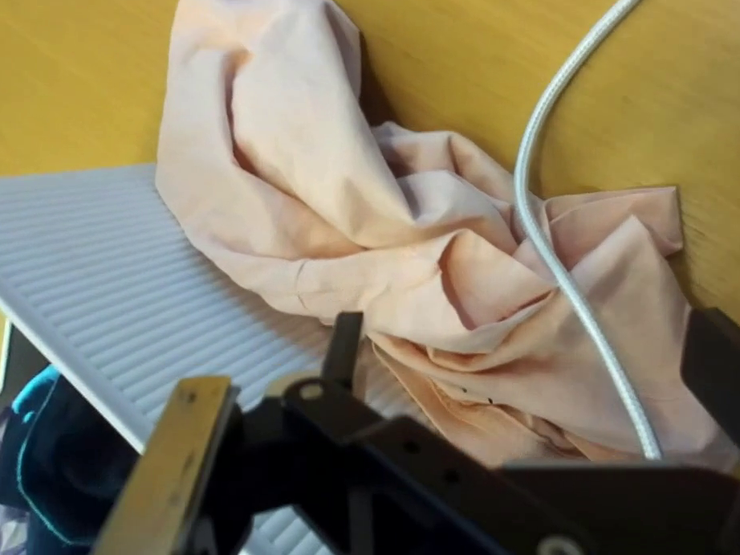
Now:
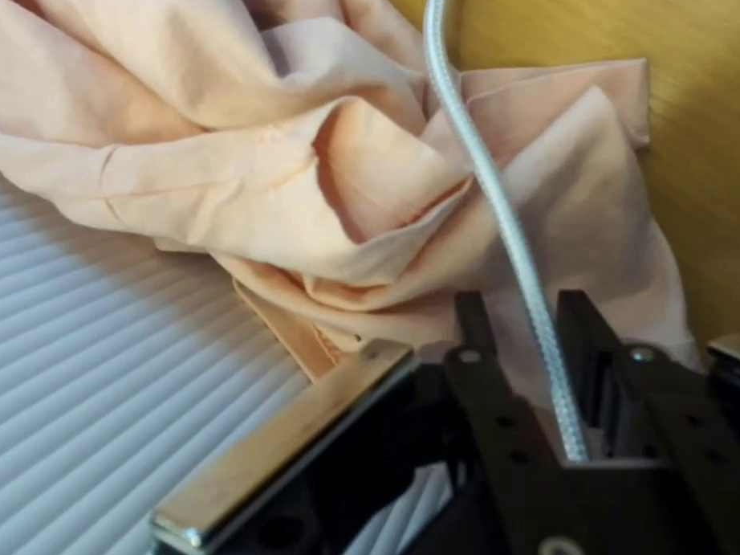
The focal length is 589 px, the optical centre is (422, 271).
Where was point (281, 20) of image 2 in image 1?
[411, 170]
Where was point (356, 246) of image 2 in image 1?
[469, 331]
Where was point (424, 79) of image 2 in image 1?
[510, 207]
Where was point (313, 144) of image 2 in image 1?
[438, 261]
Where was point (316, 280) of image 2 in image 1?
[436, 350]
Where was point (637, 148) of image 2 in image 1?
[670, 254]
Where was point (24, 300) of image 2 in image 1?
[248, 362]
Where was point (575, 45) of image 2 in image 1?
[623, 175]
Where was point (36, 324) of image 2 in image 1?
[257, 378]
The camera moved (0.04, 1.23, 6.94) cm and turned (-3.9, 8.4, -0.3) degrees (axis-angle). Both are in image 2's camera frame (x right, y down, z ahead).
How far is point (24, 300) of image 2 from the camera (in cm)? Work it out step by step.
Same point in image 1: (248, 362)
Lens distortion: small
Corrected for the turn = (248, 362) rotated by (3.9, -8.4, 0.3) degrees = (151, 324)
Disparity in x = 151 - 24 = 127 px
Pixels from centre = 151 - 422 = -271 px
Depth = (focal length * move right - pixels from centre * move ahead) / disparity = (589 * 0.04 - (-271) * 6.94) / 127 = (23.56 - (-1880.74)) / 127 = 1904.3 / 127 = 15.0 cm
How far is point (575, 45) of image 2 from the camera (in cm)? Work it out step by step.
Same point in image 1: (623, 175)
Lens distortion: small
Corrected for the turn = (623, 175) rotated by (3.9, -8.4, 0.3) degrees = (533, 139)
Disparity in y = 139 - 45 = 94 px
Pixels from centre = 139 - 271 = -132 px
Depth = (focal length * move down - pixels from centre * move ahead) / disparity = (589 * 1.23 - (-132) * 6.94) / 94 = (724.47 - (-916.08)) / 94 = 1640.55 / 94 = 17.5 cm
